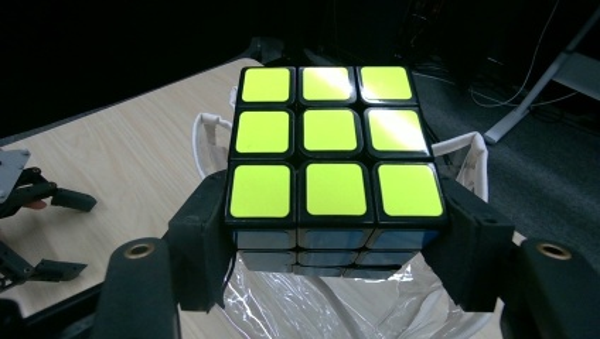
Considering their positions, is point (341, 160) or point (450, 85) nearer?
point (341, 160)

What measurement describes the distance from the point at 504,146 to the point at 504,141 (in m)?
0.036

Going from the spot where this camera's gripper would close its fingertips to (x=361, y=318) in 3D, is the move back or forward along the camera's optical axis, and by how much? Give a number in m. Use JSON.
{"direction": "forward", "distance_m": 0.210}

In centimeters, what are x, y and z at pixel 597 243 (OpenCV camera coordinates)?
(118.7, 29.7, 121.8)

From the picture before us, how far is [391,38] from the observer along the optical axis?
1.605 meters

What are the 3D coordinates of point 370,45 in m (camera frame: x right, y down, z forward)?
(0.392, -0.686, 1.703)

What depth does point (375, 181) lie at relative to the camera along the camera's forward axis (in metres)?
0.080

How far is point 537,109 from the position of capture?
1.830 meters

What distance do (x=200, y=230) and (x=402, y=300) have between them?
0.333m

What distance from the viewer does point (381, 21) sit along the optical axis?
1.586 m

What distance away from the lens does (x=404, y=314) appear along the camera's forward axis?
1.082ft

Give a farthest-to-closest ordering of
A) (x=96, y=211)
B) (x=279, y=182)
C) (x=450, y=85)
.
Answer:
1. (x=450, y=85)
2. (x=96, y=211)
3. (x=279, y=182)

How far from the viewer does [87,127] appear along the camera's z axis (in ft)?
1.536

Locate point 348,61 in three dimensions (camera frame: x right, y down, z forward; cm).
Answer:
(29.8, -65.3, 185.9)

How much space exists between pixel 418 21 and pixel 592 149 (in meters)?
1.152

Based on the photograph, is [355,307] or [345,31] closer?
[355,307]

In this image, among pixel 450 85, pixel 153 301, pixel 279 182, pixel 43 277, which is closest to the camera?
pixel 153 301

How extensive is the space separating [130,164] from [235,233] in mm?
416

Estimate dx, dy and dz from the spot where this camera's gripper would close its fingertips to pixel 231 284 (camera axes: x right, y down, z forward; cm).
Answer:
(-8.3, 11.9, 22.0)

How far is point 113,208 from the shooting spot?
38.1 cm

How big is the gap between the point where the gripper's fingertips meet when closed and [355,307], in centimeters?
26.5

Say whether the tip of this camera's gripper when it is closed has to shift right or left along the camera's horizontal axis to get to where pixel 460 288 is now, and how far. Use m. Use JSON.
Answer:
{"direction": "right", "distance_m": 0.029}

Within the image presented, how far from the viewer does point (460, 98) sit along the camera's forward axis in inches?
71.33

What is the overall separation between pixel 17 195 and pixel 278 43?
167.0 cm

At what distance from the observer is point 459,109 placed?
1.730 m

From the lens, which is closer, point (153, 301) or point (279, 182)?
point (153, 301)

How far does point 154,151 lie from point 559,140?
2004 mm
